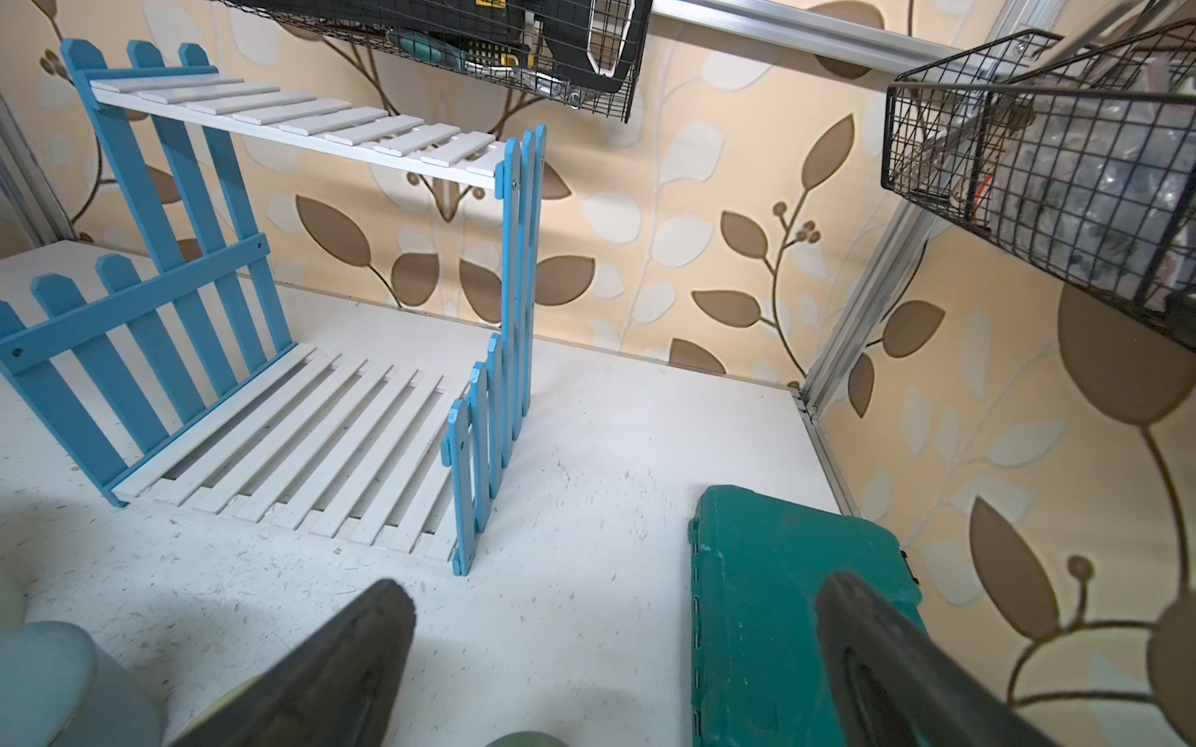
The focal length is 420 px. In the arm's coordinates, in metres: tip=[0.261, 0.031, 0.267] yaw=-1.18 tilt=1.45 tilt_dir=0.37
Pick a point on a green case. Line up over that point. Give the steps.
Green case: pixel (777, 595)
Where the gripper would land: below the image
Gap right in the image ≈ 0.165 m
Gap up in the image ≈ 0.132 m
Image right, in the arm's axes = (cos(yaw), sin(yaw)) = (cos(-1.18), sin(-1.18)) = (0.381, -0.925)
Image up, in the arm's axes = (-sin(yaw), cos(yaw)) = (0.925, 0.381)
Move = gap right × image right + gap up × image up = 0.165 × (0.381, -0.925) + 0.132 × (0.925, 0.381) = (0.185, -0.102) m
New position = tip + move = (0.261, 0.031) + (0.185, -0.102) = (0.446, -0.071) m
Distance to move = √(0.185² + (-0.102)²) = 0.211 m
Lined up to begin with (within 0.02 m)? 0.211 ≥ 0.02, so no
